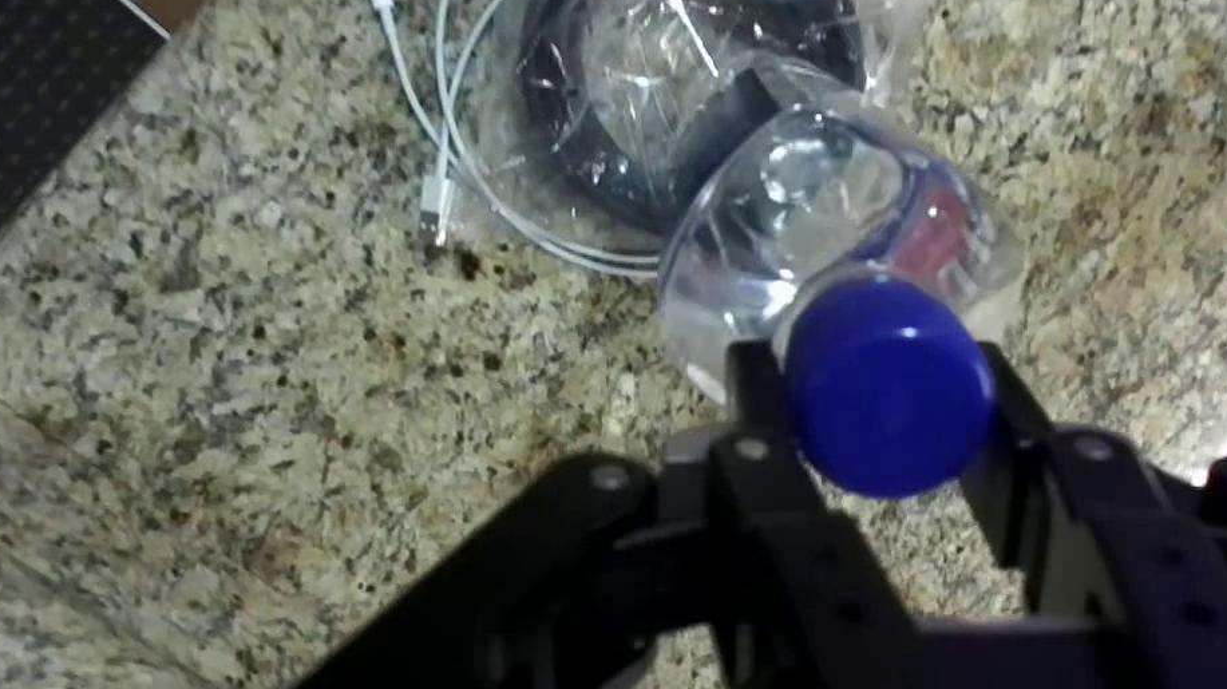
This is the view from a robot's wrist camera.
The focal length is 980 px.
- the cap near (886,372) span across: 3 centimetres
